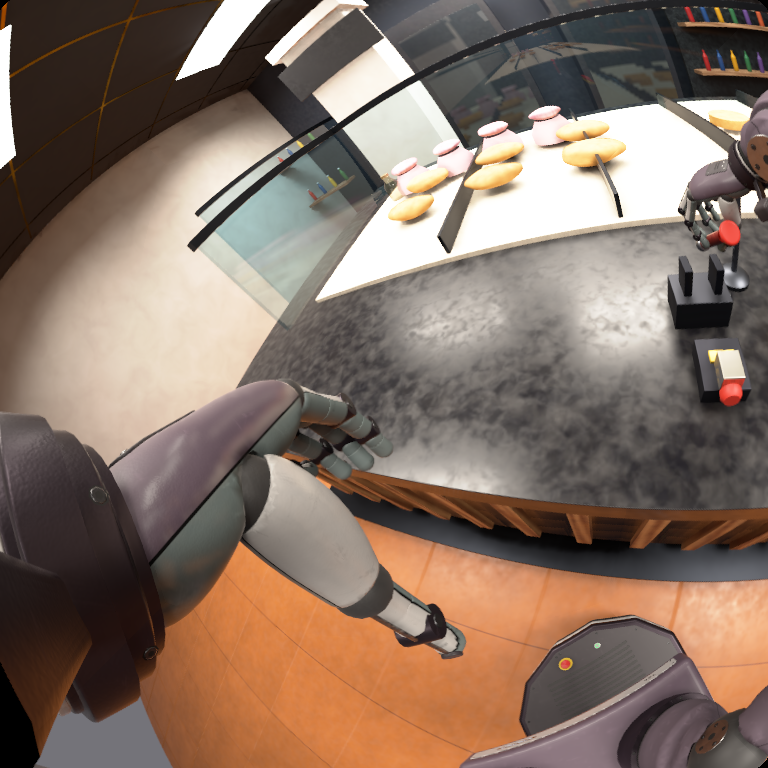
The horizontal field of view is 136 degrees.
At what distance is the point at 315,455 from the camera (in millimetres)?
206

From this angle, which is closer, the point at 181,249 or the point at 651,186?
the point at 651,186

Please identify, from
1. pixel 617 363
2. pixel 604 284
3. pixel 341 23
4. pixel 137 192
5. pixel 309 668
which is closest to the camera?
pixel 617 363

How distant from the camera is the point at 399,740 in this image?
85.7 centimetres

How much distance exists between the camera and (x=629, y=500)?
0.377 m

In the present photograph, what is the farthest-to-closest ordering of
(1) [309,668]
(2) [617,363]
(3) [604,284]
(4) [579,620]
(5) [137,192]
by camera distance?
(5) [137,192] > (1) [309,668] > (4) [579,620] > (3) [604,284] > (2) [617,363]

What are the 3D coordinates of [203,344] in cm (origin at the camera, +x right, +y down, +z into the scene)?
(-222.5, -48.7, 354.2)

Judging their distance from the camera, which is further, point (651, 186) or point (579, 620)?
point (579, 620)

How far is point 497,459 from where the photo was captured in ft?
1.862

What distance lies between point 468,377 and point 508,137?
1.413 metres

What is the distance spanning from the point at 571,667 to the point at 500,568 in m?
0.604

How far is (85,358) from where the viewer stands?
2.419m

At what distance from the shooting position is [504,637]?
101.1 cm

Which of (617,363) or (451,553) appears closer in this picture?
(617,363)

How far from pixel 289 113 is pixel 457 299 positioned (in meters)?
5.599

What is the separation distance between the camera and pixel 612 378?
19.82 inches

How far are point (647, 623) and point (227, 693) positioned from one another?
8.893 ft

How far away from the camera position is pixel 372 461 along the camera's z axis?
0.722ft

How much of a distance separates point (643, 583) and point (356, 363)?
1417 millimetres

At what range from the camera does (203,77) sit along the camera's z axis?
2230mm

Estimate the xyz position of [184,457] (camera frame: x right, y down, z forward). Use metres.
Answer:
(-0.045, 0.016, 0.062)

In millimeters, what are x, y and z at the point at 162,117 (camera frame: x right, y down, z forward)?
(-2797, -3365, 2384)

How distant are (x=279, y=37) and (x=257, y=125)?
5.420ft
